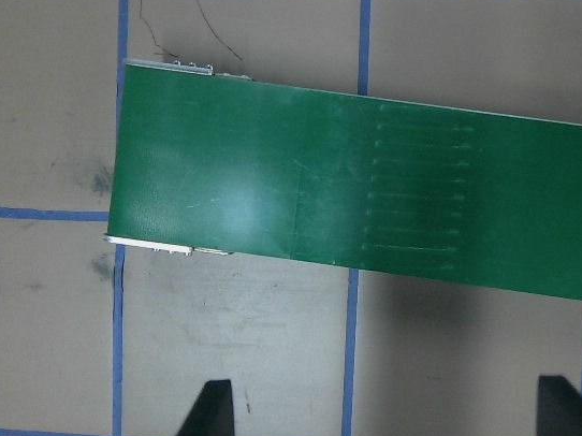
How far am I from the green conveyor belt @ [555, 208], measured at the fingertips? Answer in a sentence. Answer: It measures 0.323 metres.
